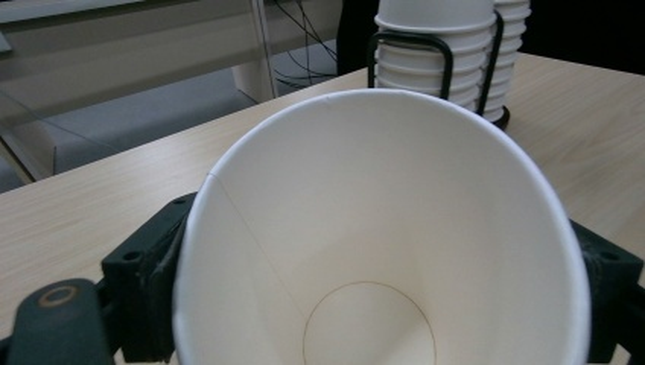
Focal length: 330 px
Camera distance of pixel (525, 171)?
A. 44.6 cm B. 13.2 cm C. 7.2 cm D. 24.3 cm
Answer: C
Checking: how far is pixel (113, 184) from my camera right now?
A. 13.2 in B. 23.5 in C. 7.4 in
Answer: A
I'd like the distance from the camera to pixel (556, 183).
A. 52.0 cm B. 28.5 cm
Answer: B
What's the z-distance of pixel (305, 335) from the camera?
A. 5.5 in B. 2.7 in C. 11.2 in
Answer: A
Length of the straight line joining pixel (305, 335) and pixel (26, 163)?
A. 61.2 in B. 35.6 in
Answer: A
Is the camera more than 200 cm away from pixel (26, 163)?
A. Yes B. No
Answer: B
